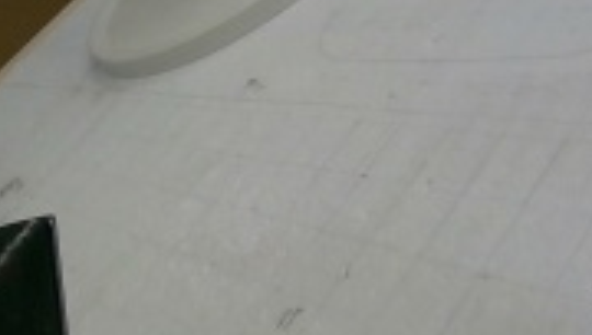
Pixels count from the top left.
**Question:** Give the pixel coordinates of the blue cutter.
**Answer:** There isn't a blue cutter in this view.

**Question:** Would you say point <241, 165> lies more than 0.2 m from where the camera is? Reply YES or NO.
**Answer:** YES

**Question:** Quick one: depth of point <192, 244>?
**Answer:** 0.255 m

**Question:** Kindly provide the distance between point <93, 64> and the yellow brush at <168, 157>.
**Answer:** The camera can't see the yellow brush from here.

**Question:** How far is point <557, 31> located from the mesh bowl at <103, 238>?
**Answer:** I can't spot any mesh bowl.

